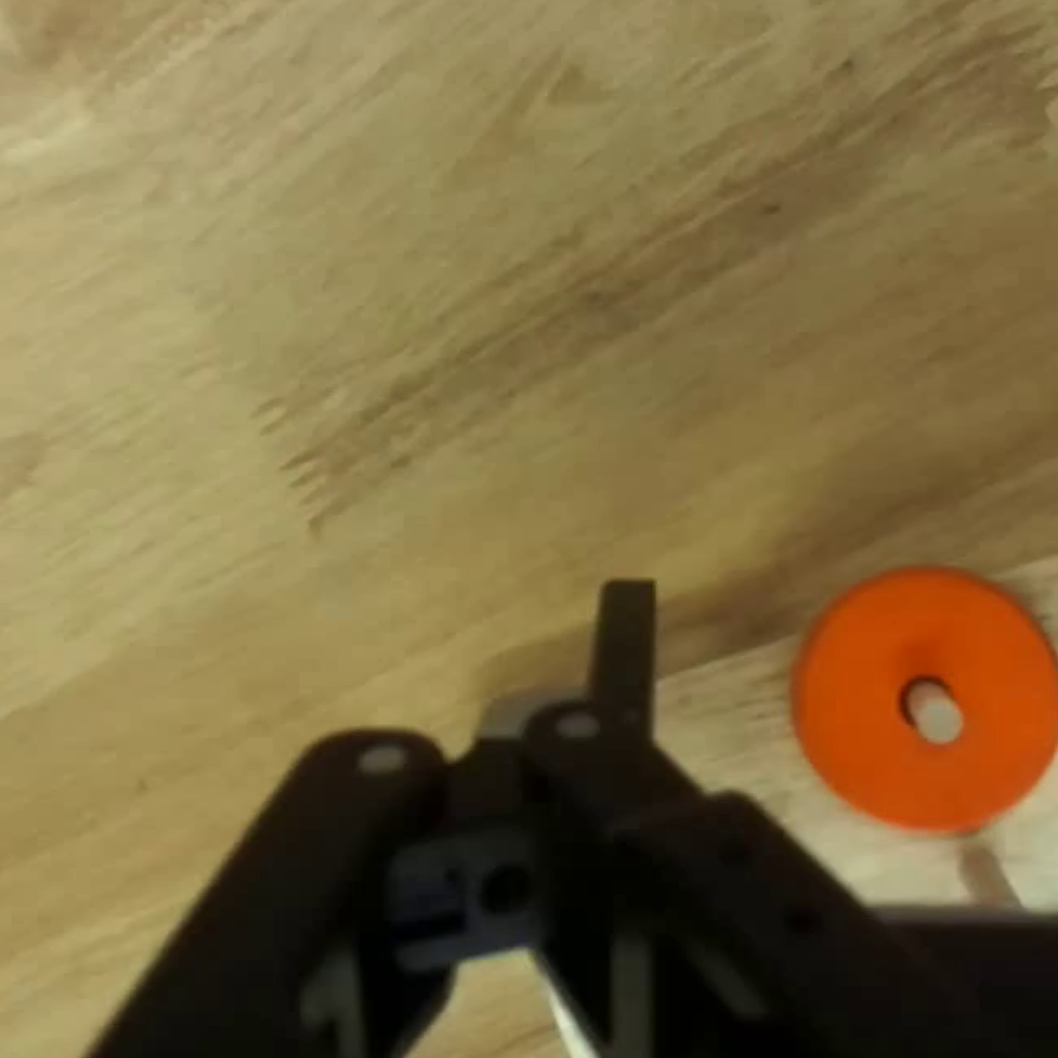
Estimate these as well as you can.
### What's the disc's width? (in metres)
0.040 m

